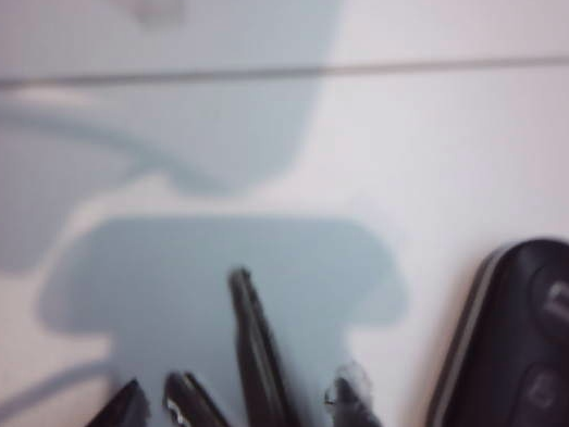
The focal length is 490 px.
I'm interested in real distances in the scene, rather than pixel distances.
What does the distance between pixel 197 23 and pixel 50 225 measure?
0.07 m

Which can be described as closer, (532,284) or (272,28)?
(532,284)

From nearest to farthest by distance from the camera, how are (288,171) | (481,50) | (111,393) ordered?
(111,393)
(288,171)
(481,50)

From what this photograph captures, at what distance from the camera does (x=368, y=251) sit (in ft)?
0.42

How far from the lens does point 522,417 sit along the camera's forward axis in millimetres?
107

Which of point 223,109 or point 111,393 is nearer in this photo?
point 111,393

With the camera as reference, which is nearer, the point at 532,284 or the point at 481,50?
the point at 532,284

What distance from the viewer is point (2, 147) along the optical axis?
0.398 feet

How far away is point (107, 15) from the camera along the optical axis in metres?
0.14

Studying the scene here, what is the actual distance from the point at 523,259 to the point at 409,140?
0.04 m

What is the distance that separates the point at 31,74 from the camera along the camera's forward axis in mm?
128

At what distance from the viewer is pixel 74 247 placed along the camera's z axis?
11.7cm

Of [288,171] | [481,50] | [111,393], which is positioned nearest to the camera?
[111,393]

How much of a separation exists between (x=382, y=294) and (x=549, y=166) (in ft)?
0.22

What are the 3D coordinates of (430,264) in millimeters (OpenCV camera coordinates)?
(38, 13, 130)

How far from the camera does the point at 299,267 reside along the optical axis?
0.408 ft

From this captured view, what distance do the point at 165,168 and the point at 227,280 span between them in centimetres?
3.3

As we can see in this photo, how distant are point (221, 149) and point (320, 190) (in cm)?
2.8

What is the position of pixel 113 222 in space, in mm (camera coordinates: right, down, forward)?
(-41, 2, 120)

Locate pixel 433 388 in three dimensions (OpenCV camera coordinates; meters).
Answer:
(0.036, 0.042, 0.121)

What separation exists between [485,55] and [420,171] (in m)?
0.05

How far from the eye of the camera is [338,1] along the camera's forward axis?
0.15 m

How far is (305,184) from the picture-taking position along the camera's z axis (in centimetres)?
13.1
